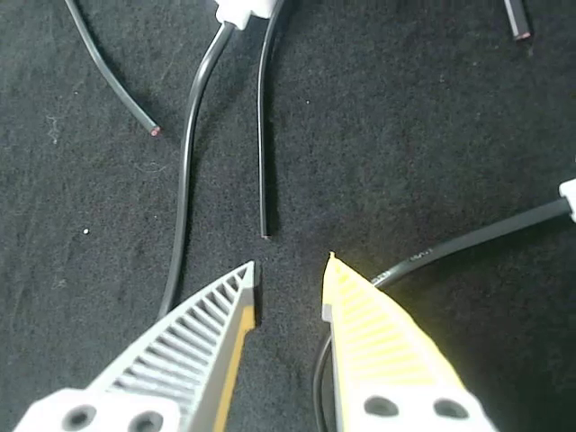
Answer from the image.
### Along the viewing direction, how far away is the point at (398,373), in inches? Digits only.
3.2

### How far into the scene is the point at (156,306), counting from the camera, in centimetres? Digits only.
16.8

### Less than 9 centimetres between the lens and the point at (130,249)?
No

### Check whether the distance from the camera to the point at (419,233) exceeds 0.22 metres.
No

